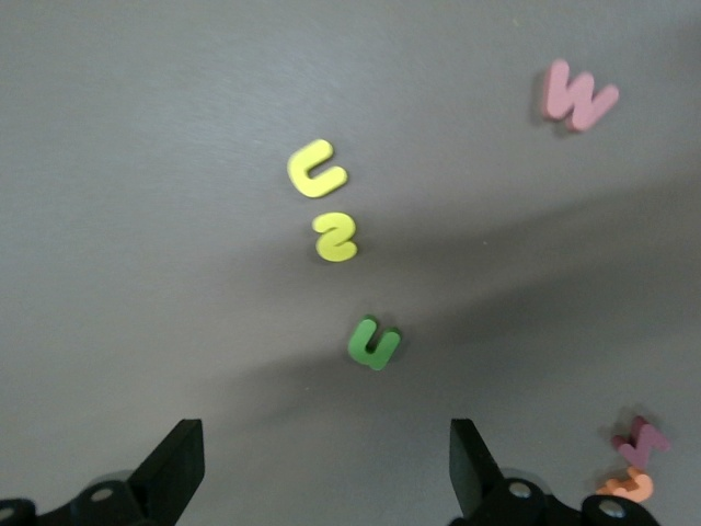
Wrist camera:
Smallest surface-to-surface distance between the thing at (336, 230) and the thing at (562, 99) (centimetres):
10.4cm
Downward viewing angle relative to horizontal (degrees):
79°
